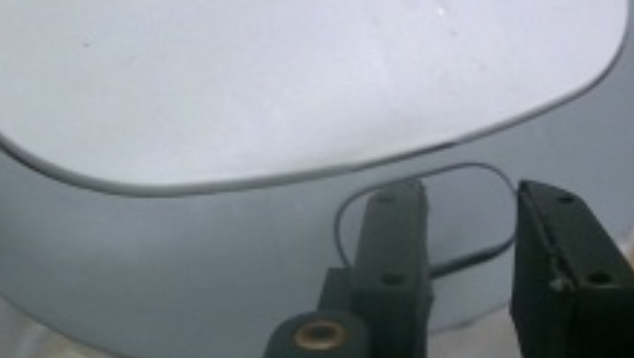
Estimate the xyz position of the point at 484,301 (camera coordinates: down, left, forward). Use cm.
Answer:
(2.6, -3.5, 12.9)

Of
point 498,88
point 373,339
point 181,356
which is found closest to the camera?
point 373,339

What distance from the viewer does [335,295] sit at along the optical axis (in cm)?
8.4

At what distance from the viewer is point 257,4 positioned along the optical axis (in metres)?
0.147

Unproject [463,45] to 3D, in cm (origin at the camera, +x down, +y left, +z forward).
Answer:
(-3.2, -3.5, 14.9)

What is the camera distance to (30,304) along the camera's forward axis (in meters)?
0.126

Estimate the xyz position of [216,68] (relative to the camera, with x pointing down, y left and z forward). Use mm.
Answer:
(-23, 21, 139)

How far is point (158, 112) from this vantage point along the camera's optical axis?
0.440 feet

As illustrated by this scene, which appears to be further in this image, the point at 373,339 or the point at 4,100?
the point at 4,100

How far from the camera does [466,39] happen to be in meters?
0.150

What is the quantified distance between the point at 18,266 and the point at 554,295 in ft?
0.324

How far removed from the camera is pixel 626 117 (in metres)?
0.150

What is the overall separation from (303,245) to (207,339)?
0.081 feet

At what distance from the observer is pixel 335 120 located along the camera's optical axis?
0.137 metres

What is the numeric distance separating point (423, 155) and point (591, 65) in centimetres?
5.5

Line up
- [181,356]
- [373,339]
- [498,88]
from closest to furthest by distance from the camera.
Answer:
[373,339], [181,356], [498,88]

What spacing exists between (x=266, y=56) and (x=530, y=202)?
0.071m

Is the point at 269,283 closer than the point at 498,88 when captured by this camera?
Yes

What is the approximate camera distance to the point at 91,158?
130 mm

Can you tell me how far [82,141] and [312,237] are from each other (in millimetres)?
48

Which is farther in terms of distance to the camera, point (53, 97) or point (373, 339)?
point (53, 97)

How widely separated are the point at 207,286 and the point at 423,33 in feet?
0.249

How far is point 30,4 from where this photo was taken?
144mm
